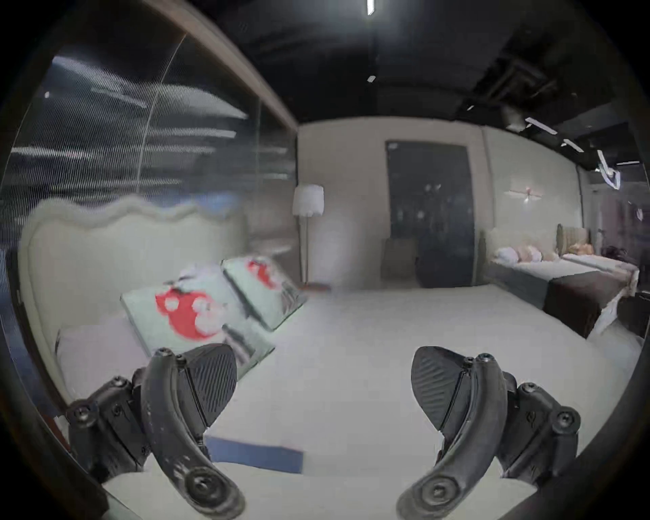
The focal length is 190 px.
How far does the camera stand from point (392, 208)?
2.68m

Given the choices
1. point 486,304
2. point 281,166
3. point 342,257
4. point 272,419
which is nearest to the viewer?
point 272,419

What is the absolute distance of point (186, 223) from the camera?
2.864ft

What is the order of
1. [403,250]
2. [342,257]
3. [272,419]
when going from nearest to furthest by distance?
[272,419] → [403,250] → [342,257]

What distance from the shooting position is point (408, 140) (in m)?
2.45

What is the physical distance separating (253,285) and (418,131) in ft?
10.43

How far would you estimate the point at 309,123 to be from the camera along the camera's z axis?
270.7 centimetres

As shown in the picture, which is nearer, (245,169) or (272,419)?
(272,419)

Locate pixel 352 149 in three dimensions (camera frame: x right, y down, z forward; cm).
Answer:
(41.6, -169.3, 264.5)

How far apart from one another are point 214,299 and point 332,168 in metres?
2.69

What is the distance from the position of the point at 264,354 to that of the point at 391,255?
5.437 feet

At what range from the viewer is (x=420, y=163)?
247.7 cm

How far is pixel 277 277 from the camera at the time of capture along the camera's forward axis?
3.478 feet

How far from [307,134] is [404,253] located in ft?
8.03

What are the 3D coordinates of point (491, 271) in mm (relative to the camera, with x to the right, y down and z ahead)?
(2456, 180, 2166)

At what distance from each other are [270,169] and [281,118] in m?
1.00

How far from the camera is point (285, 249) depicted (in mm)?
2312

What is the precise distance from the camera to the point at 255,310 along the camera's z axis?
849 millimetres

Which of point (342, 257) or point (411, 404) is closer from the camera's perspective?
point (411, 404)

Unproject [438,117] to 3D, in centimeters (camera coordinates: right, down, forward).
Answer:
(182.7, -229.8, 220.9)

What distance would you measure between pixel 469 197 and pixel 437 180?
0.61 m

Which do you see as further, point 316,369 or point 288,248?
point 288,248

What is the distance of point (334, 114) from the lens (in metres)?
2.59
